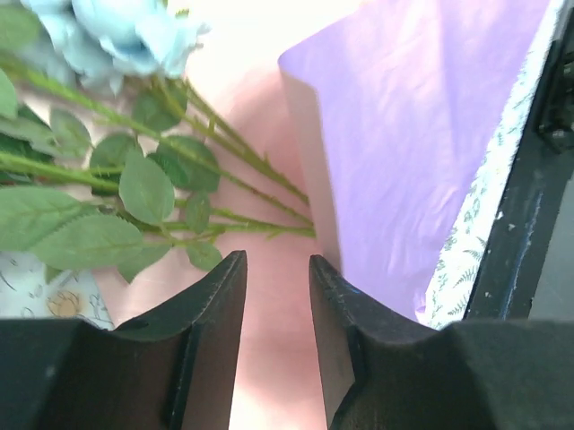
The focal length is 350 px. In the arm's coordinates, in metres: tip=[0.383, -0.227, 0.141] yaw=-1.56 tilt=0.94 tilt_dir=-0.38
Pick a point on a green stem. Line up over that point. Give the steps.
Green stem: at (22, 72)
Spot straight below the gripper: (212, 241)
Error right in the image ≈ -0.100 m
Error up in the image ≈ 0.091 m
Image right, in the arm's axes = (cos(yaw), sin(yaw)) = (cos(-1.56), sin(-1.56)) = (0.011, -1.000)
Image up, in the arm's axes = (-sin(yaw), cos(yaw)) = (1.000, 0.011)
Move = error right · image right + error up · image up = -0.100 · (0.011, -1.000) + 0.091 · (1.000, 0.011) = (0.090, 0.101) m
Target = tip + move = (0.383, -0.227) + (0.090, 0.101) = (0.473, -0.126) m
Distance to move = √(0.090² + 0.101²) = 0.135 m
Already lined up (within 0.02 m)? 0.135 ≥ 0.02, so no
